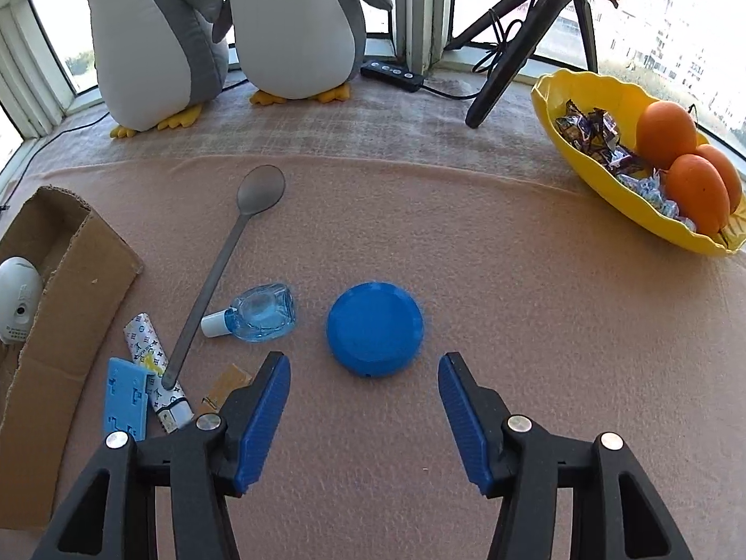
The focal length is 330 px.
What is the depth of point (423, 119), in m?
0.263
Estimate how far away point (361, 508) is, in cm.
13.0
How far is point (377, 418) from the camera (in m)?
0.153
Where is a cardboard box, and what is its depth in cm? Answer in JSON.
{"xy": [88, 267], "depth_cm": 15.2}
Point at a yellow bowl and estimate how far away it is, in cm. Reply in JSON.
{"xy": [590, 89], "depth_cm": 22.8}
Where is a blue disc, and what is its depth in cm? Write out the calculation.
Position in the image: (375, 325)
Opposite edges: (326, 329), (423, 329)
Apparent size = 423 − 326 = 97 px
Physical size ≈ 4.8 cm
Distance = focal length × physical size ÷ apparent size = 330 × 4.8 ÷ 97 = 16.3 cm
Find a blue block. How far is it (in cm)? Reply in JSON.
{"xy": [129, 383], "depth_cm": 14.8}
